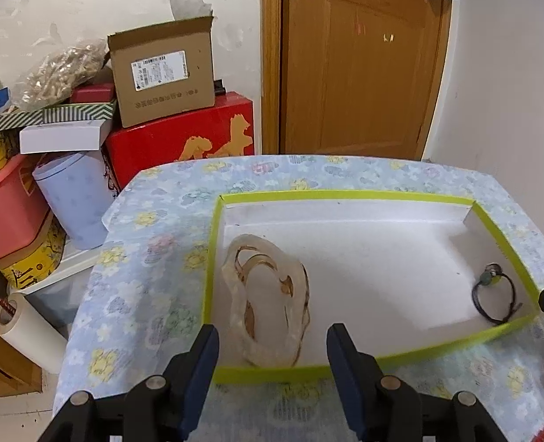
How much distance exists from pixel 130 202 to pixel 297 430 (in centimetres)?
28.4

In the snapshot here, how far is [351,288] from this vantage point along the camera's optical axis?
0.194 m

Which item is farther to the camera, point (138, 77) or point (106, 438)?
point (138, 77)

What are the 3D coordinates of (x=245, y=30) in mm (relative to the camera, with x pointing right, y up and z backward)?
(-78, 594, -679)

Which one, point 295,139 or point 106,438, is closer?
point 106,438

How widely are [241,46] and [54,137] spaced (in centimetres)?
58.5

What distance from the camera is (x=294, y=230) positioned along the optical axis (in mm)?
241

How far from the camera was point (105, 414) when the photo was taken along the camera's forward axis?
0.182 ft

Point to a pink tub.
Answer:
[3, 209]

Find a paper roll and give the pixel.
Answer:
(30,336)

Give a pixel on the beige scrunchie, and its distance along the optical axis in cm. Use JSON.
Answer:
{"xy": [269, 301], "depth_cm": 18.5}

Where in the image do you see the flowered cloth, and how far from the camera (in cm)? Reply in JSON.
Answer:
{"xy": [144, 244], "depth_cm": 23.2}

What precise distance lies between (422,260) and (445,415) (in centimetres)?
18.5

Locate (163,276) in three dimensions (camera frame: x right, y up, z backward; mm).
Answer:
(-88, -43, -204)

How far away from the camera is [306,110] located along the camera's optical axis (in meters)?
0.896

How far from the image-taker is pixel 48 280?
51.4cm

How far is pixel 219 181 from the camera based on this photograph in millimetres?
312

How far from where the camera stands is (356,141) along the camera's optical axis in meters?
1.074

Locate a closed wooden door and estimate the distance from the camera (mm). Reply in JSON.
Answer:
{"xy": [364, 68], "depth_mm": 866}

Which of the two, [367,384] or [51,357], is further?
[51,357]

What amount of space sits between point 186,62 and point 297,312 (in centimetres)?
64.2

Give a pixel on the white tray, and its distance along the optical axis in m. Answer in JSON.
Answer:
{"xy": [364, 266], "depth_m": 0.211}

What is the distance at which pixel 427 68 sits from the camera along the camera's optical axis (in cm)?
95.9
